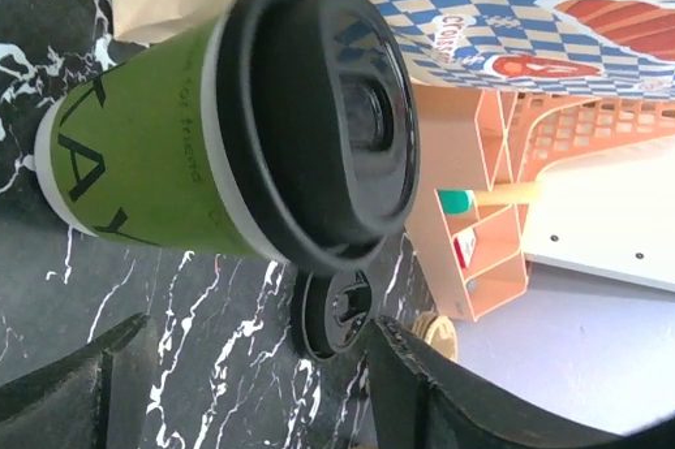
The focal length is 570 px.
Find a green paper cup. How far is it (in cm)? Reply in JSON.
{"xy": [231, 149], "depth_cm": 14.2}
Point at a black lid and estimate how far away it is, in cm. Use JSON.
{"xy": [312, 65], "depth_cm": 13.4}
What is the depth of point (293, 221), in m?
0.148
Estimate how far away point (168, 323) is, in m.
0.284
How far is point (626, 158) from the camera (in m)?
0.676
